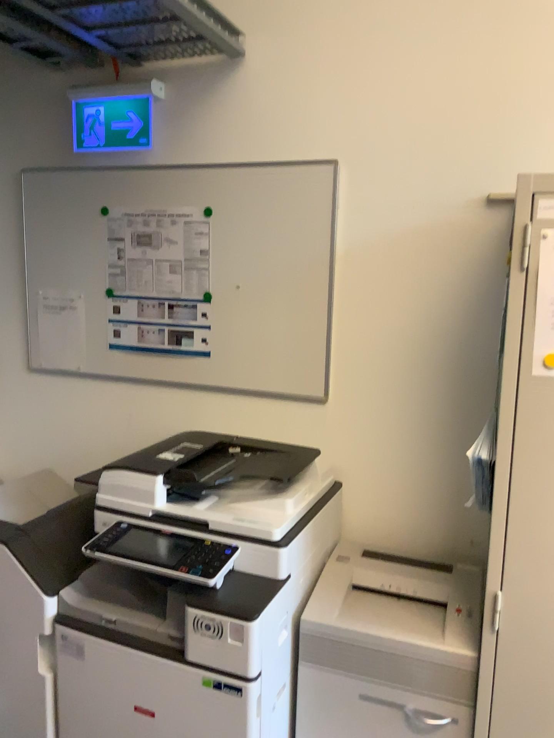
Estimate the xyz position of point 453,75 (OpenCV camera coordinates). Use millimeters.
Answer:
(495, -800, 1714)

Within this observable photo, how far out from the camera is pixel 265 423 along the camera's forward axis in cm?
208

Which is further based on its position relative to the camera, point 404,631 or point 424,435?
point 424,435

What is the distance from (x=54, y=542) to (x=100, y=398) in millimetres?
682

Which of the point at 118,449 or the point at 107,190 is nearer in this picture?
the point at 107,190

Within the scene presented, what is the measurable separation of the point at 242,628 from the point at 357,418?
0.78 meters

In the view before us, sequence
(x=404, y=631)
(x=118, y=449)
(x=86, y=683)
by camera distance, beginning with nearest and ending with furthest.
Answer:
1. (x=404, y=631)
2. (x=86, y=683)
3. (x=118, y=449)

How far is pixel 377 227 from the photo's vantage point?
1849 millimetres

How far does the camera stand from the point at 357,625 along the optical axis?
153cm

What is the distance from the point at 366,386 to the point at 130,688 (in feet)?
3.49

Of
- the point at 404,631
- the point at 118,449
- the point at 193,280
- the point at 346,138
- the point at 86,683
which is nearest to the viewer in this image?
the point at 404,631

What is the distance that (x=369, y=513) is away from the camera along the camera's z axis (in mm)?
1982

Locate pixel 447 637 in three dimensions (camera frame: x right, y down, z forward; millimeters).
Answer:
(412, 665, 1475)

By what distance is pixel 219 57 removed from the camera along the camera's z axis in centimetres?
194

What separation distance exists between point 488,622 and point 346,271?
104cm

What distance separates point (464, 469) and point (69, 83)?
6.13 feet

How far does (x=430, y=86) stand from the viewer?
1739 millimetres

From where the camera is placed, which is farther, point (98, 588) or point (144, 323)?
point (144, 323)

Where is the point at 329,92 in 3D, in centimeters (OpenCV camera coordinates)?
(16, -81, 184)

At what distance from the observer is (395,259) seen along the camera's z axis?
1.85 m

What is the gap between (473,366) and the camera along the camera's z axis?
1.81 metres

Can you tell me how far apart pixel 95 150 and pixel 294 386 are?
107 centimetres

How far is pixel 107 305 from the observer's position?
87.0 inches
